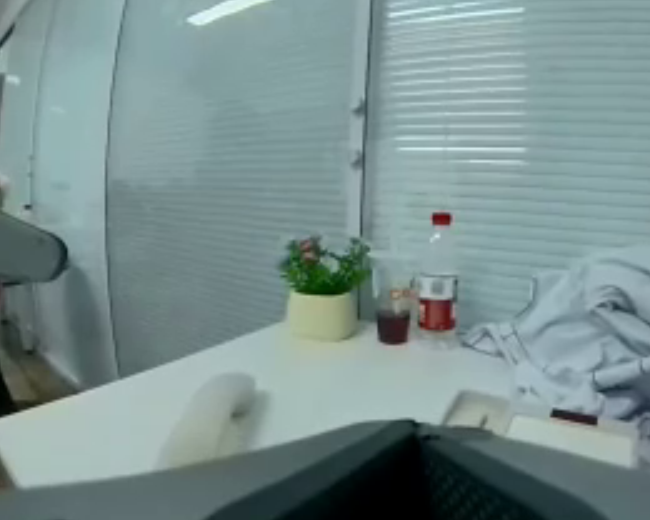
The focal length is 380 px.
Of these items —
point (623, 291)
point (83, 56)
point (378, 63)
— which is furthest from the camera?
point (83, 56)

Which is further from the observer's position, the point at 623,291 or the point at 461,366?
the point at 461,366

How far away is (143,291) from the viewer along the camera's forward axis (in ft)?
4.211

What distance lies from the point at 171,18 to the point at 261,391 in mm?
1189

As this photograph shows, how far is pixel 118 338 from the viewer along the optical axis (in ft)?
4.825

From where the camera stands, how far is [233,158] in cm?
94.4

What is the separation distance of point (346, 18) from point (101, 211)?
3.995ft

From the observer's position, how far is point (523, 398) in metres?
0.387

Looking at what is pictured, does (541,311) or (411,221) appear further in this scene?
(411,221)

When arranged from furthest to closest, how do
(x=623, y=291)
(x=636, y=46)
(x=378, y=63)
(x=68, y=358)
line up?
1. (x=68, y=358)
2. (x=378, y=63)
3. (x=636, y=46)
4. (x=623, y=291)

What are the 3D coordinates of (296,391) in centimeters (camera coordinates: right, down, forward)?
(-3.9, 16.6, 47.7)

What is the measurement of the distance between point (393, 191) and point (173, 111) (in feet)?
2.530

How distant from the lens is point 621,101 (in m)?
0.447

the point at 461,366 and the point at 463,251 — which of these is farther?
the point at 463,251

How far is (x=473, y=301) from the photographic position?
636mm

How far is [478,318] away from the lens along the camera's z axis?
0.633 meters

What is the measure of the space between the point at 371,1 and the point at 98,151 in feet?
4.105

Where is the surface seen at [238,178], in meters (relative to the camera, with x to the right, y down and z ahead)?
(-0.219, -0.200, 0.940)

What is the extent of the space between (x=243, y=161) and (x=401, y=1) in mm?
519

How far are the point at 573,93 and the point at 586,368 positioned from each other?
437 mm

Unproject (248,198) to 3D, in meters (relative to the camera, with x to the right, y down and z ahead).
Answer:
(-0.188, -0.147, 0.925)

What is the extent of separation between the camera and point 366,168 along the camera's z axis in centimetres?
72.4

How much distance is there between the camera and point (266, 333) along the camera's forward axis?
0.682 m
